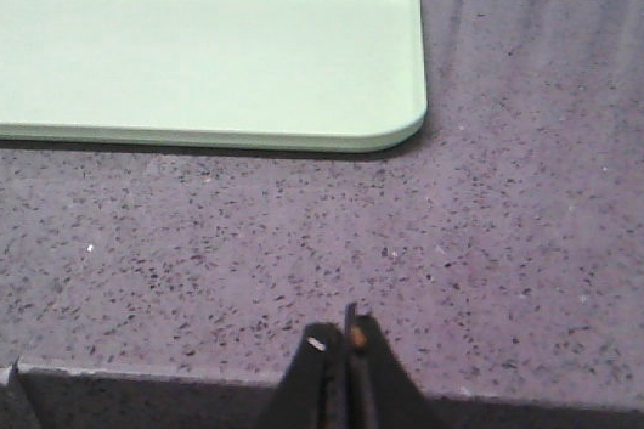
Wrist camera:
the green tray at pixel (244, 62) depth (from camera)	368 mm
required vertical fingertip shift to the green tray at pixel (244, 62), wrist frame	23 mm up
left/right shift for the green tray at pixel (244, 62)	58 mm to the left
